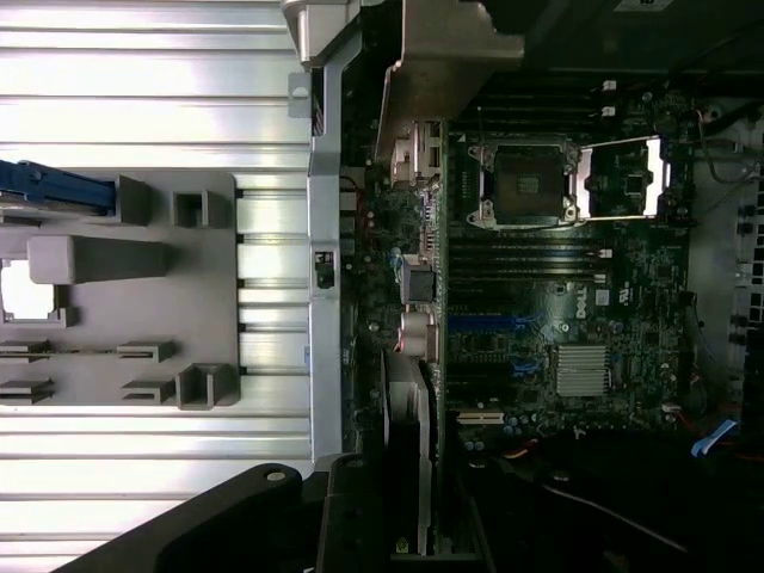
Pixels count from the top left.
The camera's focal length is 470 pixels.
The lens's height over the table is 41.8 centimetres.
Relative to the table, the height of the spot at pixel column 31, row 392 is 3.0 centimetres.
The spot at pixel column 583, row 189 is 2.6 centimetres above the table.
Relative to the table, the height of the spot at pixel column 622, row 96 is 1.8 centimetres.
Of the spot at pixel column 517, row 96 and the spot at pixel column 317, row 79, the spot at pixel column 317, row 79 is higher.
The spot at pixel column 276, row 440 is 0.0 centimetres above the table.
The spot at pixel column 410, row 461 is 29.9 centimetres above the table.
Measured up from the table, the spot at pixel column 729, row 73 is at 2.5 centimetres.
